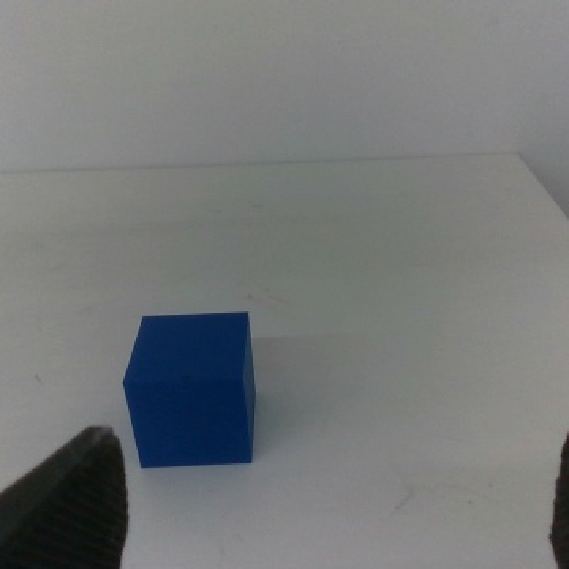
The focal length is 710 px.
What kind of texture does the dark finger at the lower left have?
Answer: It has a ribbed texture with fine parallel ridges.
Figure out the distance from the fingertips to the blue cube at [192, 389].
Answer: approximately 18.6 centimeters
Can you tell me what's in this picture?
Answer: A plain blue cube sits on a white, lightly scuffed surface in front of a pale wall, with dark gripper fingers showing at the lower left and right edges.
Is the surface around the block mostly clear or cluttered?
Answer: Mostly clear
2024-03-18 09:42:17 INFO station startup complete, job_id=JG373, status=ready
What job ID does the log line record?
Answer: The log line records the job ID JG373.
